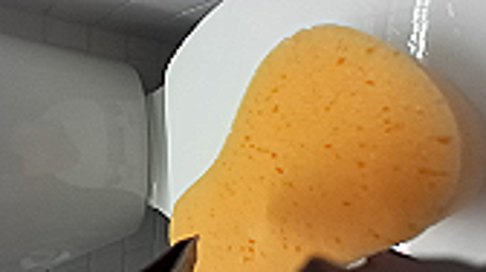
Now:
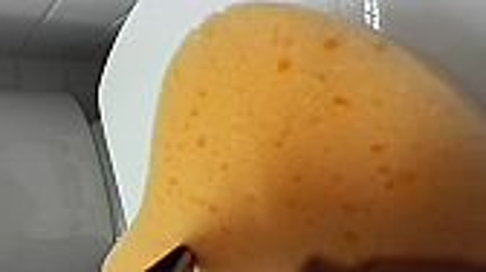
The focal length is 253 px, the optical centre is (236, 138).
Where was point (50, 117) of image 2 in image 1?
[114, 82]
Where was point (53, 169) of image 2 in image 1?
[109, 126]
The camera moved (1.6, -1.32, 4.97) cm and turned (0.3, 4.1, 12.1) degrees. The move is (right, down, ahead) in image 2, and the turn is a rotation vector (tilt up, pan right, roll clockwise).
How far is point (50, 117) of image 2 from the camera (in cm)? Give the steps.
In image 1: (114, 82)
Lens distortion: small
With the camera's turn undone = (114, 82) rotated by (-0.3, -4.1, -12.1) degrees = (82, 111)
Parallax in x = 82 - 50 = 32 px
Pixels from centre = 82 - 236 = -154 px
Depth = (focal length * move right - pixels from centre * move ahead) / parallax = (253 * 1.6 - (-154) * 4.97) / 32 = (404.8 - (-765.38)) / 32 = 1170.18 / 32 = 36.6 cm
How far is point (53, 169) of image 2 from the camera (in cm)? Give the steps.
In image 1: (109, 126)
Lens distortion: small
With the camera's turn undone = (109, 126) rotated by (-0.3, -4.1, -12.1) degrees = (86, 157)
Parallax in x = 86 - 53 = 33 px
Pixels from centre = 86 - 236 = -150 px
Depth = (focal length * move right - pixels from centre * move ahead) / parallax = (253 * 1.6 - (-150) * 4.97) / 33 = (404.8 - (-745.5)) / 33 = 1150.3 / 33 = 34.9 cm
